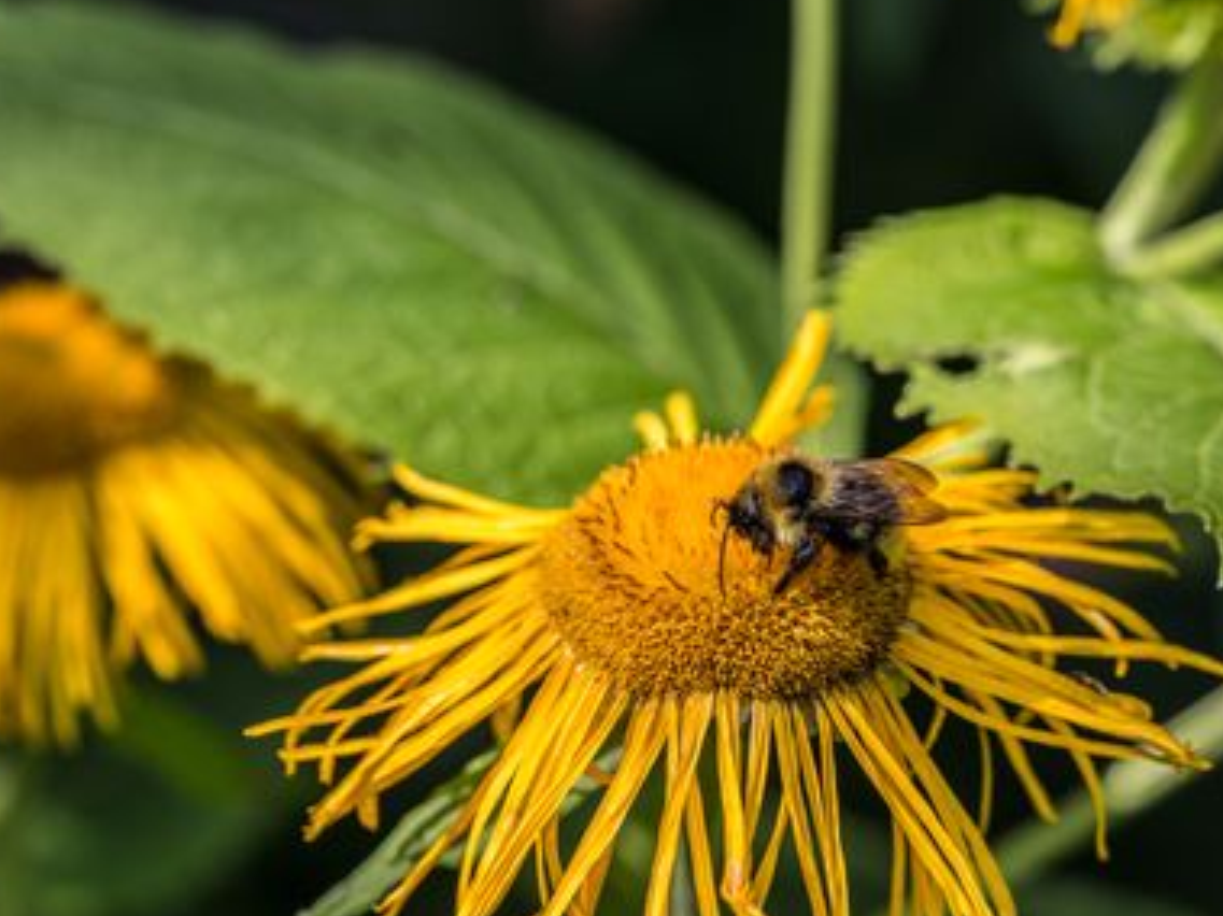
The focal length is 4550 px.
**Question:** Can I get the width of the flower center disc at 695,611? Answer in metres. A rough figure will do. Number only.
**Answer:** 0.03

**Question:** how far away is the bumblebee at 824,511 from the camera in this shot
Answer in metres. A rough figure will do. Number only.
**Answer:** 0.33

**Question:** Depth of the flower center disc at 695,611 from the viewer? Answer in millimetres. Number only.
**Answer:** 336

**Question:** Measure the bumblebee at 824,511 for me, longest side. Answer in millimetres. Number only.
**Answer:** 16

